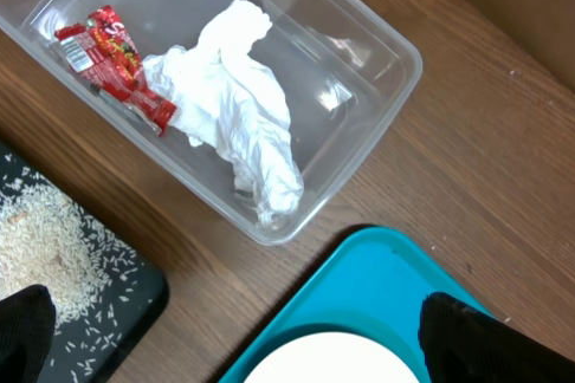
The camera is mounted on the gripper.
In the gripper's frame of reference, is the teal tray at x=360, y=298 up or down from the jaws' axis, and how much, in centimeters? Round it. Shift 20 cm down.
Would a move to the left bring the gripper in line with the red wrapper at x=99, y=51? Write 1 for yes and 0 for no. 1
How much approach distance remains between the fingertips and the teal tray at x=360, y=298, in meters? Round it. 0.21 m from the fingertips.
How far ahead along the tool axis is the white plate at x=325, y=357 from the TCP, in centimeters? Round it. Still 17 cm.
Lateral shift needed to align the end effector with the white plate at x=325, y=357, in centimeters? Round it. Approximately 8 cm to the right.
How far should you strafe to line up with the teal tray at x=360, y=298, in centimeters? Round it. 12 cm to the right.
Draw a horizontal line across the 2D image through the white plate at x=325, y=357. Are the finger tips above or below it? The finger tips appear above the white plate at x=325, y=357 in the 2D image.
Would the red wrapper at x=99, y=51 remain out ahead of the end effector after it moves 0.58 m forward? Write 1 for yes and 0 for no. 0
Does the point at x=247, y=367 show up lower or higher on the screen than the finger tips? In the photo, the point at x=247, y=367 appears lower than the finger tips.
